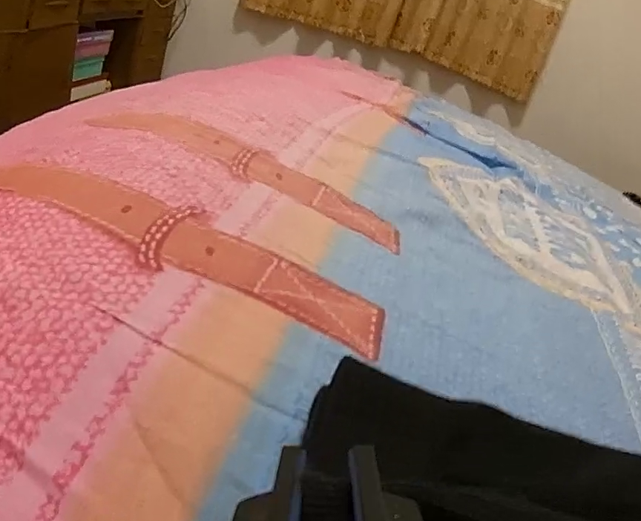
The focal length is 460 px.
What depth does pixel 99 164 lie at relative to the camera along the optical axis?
275mm

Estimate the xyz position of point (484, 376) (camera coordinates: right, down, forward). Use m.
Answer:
(0.098, 0.066, 0.251)

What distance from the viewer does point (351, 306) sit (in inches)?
10.20

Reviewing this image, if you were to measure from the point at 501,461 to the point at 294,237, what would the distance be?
0.18 m

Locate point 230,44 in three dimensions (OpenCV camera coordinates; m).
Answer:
(-0.472, -1.174, 2.217)

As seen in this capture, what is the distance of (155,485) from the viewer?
0.14 m

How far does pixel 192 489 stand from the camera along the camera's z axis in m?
0.15

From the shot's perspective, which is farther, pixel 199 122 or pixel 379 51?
pixel 379 51

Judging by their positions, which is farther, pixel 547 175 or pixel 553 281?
pixel 547 175

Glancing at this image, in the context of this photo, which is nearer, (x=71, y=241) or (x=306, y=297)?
(x=71, y=241)

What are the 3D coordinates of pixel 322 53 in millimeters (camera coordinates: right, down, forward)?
(7, -1079, 2178)

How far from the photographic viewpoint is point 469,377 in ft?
0.80

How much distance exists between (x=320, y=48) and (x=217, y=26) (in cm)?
57.0

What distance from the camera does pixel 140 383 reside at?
0.560ft

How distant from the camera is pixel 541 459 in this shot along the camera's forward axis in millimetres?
176

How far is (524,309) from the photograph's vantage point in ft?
1.11

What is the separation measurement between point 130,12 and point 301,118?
1833 millimetres

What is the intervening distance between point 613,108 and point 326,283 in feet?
8.00

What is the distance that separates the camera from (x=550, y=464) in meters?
0.17

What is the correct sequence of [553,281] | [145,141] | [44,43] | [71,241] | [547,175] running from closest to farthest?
[71,241] < [145,141] < [553,281] < [547,175] < [44,43]

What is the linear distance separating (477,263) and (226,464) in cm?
28.8

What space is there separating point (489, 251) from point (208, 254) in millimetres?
274

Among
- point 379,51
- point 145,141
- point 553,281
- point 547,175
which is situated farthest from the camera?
point 379,51
